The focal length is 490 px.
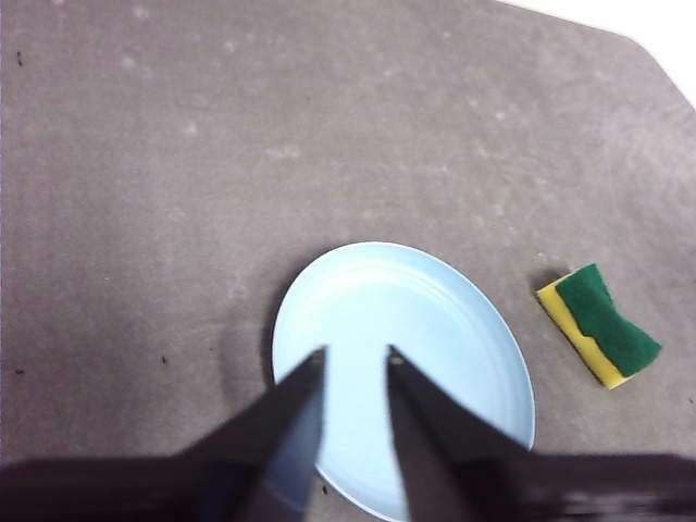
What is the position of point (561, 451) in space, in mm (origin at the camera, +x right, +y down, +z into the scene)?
(162, 150, 392)

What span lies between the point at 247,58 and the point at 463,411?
1.551 ft

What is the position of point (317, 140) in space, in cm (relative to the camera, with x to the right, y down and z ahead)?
(-3.7, -11.4, 46.4)

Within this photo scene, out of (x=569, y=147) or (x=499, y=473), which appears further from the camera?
(x=569, y=147)

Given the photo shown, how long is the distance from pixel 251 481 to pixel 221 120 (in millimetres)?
394

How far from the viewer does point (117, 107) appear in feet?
1.275

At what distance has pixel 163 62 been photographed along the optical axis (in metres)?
0.435

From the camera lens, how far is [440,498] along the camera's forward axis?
9.4cm

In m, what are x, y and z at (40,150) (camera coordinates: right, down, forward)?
(-0.217, -0.077, 0.341)

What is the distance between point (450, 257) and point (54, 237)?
12.31 inches

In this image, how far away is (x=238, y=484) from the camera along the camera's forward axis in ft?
0.246

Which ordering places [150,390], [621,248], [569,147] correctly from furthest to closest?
[569,147], [621,248], [150,390]

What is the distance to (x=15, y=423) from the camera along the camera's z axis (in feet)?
0.834

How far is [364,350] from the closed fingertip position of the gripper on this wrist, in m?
0.238

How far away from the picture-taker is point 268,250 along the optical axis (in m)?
0.376

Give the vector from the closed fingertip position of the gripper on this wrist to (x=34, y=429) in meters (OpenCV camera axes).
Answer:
(-0.168, 0.057, 0.133)

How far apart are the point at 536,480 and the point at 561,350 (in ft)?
1.425

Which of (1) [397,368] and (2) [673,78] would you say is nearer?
(1) [397,368]

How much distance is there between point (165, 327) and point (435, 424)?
258 mm

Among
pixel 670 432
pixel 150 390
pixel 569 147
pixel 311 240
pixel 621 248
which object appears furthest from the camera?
pixel 569 147

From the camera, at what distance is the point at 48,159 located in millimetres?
340

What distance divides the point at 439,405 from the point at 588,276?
1.296ft

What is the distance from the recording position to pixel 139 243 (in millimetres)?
335

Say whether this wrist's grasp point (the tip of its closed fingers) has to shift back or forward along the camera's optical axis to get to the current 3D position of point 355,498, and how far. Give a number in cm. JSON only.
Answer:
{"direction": "forward", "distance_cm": 16.2}

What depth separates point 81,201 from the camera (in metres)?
0.334

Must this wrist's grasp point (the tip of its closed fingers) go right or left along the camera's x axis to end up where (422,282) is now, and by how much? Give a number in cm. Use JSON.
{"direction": "right", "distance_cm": 5.4}

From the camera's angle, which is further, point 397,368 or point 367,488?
point 367,488
